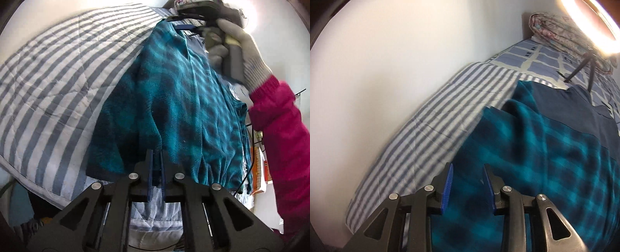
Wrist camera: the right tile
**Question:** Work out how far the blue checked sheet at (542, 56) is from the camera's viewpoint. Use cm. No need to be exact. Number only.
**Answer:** 37

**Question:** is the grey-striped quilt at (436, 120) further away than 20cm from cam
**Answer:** Yes.

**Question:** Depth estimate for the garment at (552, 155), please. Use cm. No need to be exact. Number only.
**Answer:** 15

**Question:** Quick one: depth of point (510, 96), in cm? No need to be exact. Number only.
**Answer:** 25

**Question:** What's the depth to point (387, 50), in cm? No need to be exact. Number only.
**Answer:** 16

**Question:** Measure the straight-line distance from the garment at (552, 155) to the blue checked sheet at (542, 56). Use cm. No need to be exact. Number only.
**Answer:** 49

